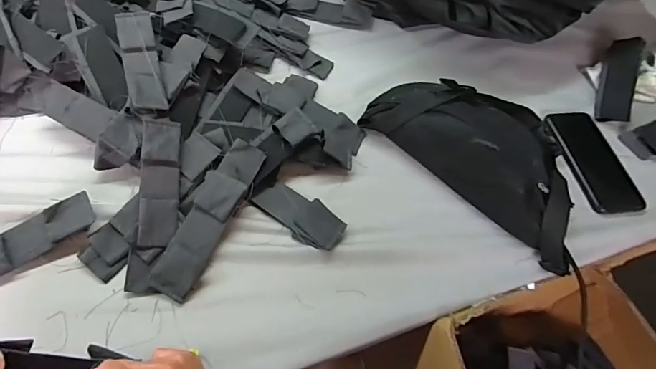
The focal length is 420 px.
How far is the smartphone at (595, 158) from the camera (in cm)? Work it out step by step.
Opposite edges: (562, 113), (623, 214)
True size parallel to the image plane ~ 17.0 cm
Size in pixels = sqrt((623 - 562)**2 + (214 - 113)**2) = 118 px
Distance = focal length * true size / size in pixels = 420 * 17.0 / 118 = 60.5 cm
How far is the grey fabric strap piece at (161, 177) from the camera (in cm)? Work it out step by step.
Opposite edges: (162, 119), (156, 249)
True size parallel to the image plane ~ 15.5 cm
Size in pixels = sqrt((162 - 156)**2 + (249 - 119)**2) = 130 px
Distance = focal length * true size / size in pixels = 420 * 15.5 / 130 = 50.1 cm
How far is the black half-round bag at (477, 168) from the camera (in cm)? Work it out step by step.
Opposite edges: (369, 104), (573, 262)
True size parallel to the image plane ~ 34.9 cm
Size in pixels = sqrt((573 - 369)**2 + (262 - 104)**2) = 258 px
Distance = focal length * true size / size in pixels = 420 * 34.9 / 258 = 56.8 cm
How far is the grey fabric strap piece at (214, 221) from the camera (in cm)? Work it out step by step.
Opposite edges: (250, 145), (164, 295)
True size parallel to the image plane ~ 20.3 cm
Size in pixels = sqrt((250 - 164)**2 + (295 - 145)**2) = 173 px
Distance = focal length * true size / size in pixels = 420 * 20.3 / 173 = 49.3 cm
